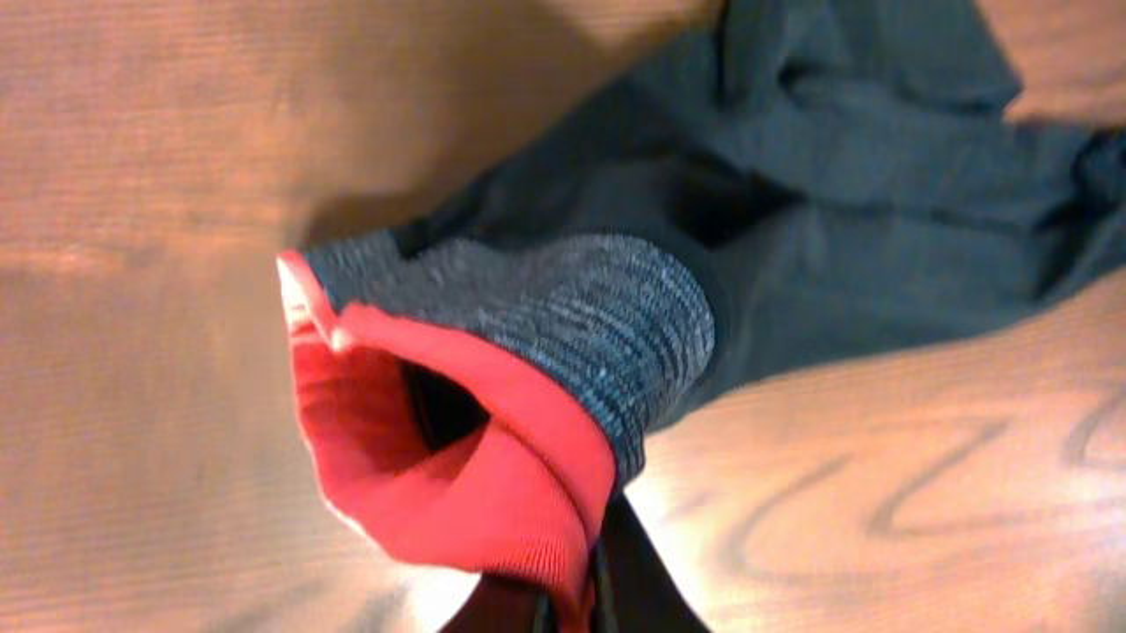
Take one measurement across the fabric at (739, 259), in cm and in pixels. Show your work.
Real size ≈ 19.3 cm
Edge pixels: (631, 69), (801, 367)
Size in the image = sqrt((801 - 631)^2 + (367 - 69)^2) = 343 px
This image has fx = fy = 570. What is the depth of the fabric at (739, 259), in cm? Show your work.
Distance = focal length * real size / size in the image = 570 * 19.3 / 343 = 32.1 cm
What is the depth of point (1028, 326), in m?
0.354
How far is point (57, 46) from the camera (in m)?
0.274
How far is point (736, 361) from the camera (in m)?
0.318
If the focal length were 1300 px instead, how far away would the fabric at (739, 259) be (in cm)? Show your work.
Distance = focal length * real size / size in the image = 1300 * 19.3 / 343 = 73.1 cm
